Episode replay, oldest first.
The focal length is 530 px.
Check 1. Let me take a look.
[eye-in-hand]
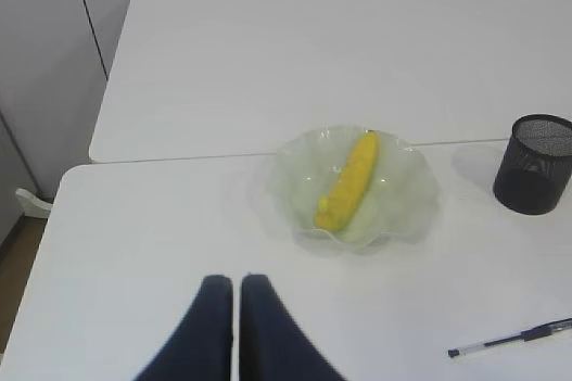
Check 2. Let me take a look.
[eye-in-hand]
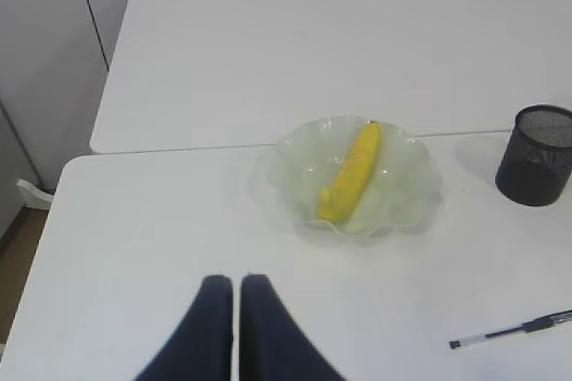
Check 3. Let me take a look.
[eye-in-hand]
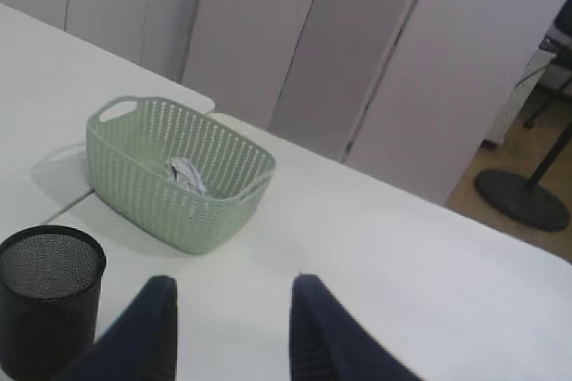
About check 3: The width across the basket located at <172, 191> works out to 216 mm.
